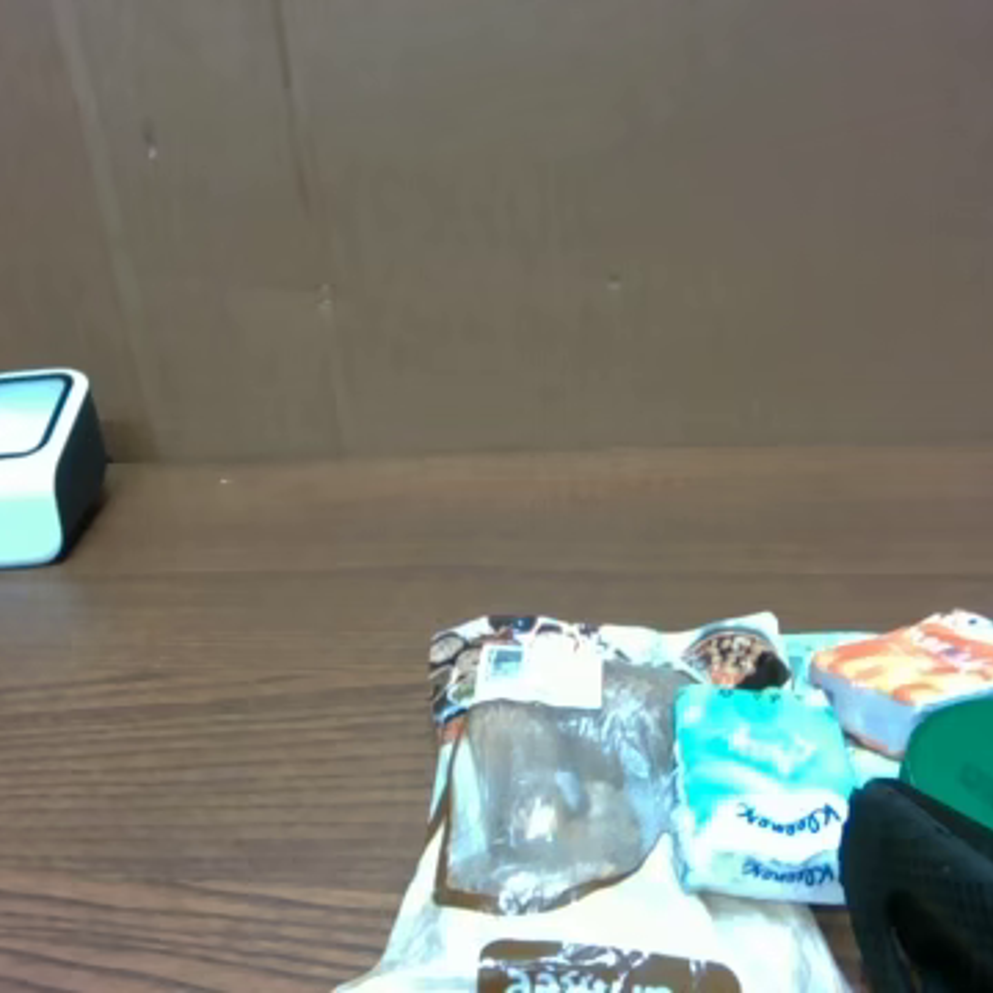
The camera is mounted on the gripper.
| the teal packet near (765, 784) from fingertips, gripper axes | right by 10.3 cm / down by 11.8 cm / forward by 13.4 cm |
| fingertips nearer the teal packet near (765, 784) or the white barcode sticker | teal packet |
